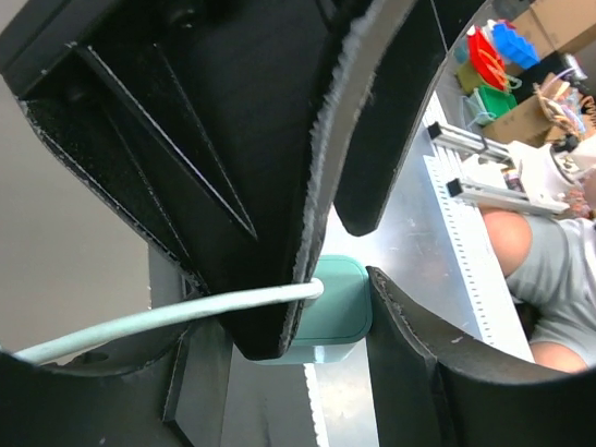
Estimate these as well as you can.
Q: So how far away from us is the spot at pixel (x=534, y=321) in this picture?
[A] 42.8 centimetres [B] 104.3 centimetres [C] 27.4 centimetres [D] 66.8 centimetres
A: B
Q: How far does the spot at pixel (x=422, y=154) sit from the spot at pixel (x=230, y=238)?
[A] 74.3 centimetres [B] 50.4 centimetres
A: A
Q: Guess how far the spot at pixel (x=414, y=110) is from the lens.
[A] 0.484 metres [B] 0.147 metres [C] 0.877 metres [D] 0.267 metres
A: B
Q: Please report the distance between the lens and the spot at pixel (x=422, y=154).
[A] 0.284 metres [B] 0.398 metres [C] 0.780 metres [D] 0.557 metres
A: C
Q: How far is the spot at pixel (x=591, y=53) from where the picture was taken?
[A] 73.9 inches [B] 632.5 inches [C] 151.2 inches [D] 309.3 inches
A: C
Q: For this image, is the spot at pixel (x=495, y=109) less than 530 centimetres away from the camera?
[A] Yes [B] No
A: A
